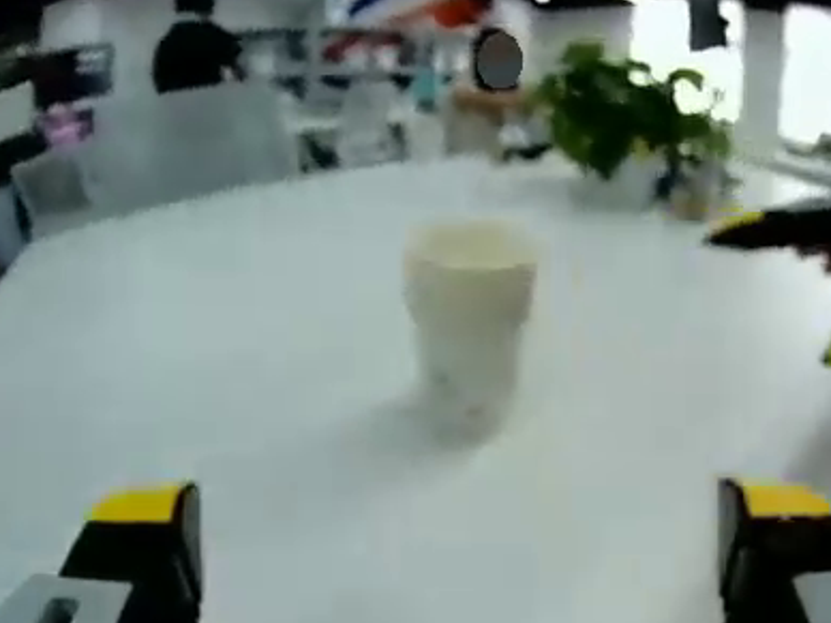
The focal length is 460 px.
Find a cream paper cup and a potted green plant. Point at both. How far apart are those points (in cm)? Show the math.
Cream paper cup: at (465, 313), depth ≈ 22.4 cm
Potted green plant: at (637, 120), depth ≈ 68.9 cm
Gap across the image ≈ 43.4 cm
Depth gap = 68.9 − 22.4 = 46.5 cm
Straight-line distance = √(gap across the image² + depth gap²) = √(43.4² + 46.5²) = 63.6 cm
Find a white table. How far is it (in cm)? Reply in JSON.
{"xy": [249, 324], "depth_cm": 39.3}
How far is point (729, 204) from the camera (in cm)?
75.8
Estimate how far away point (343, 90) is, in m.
4.975
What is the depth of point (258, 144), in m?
1.002
